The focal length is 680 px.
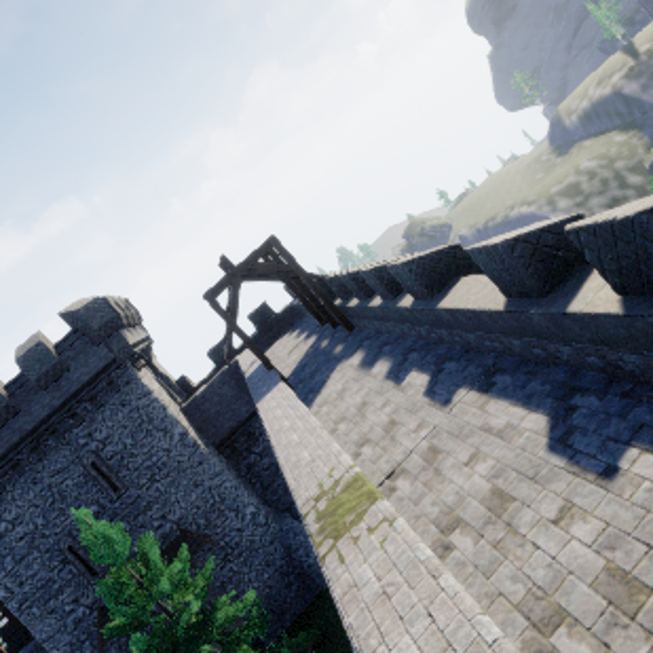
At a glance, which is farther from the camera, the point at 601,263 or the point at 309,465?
the point at 309,465

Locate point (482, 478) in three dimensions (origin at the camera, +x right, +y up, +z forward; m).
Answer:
(2.03, -1.87, 9.05)

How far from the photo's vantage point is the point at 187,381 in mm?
39750

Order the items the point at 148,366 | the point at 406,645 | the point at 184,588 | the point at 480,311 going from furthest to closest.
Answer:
1. the point at 148,366
2. the point at 184,588
3. the point at 480,311
4. the point at 406,645

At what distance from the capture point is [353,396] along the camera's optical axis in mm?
16929

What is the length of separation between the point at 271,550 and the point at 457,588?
2967 cm

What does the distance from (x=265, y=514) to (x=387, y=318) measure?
63.2 feet

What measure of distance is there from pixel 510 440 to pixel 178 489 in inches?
1036

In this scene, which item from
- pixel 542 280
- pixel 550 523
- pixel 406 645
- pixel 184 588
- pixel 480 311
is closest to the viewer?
pixel 406 645

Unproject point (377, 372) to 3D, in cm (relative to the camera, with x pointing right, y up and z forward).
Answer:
(131, -103, 1713)

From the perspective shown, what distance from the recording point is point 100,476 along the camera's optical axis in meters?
32.7

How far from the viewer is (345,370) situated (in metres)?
19.9

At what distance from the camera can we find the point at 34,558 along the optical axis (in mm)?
32509

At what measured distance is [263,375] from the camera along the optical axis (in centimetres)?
2349

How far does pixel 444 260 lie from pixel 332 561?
296 inches

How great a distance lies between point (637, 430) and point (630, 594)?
6.59 ft

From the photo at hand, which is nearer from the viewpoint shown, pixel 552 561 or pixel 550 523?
pixel 552 561

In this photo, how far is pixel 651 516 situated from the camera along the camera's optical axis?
6.16 metres

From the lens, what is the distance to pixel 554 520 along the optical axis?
7.25 meters

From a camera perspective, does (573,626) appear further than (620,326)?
No

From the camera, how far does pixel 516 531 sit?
762cm

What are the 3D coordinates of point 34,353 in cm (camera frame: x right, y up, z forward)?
(-1249, -89, 3109)

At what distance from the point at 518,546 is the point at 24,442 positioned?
28.7 meters
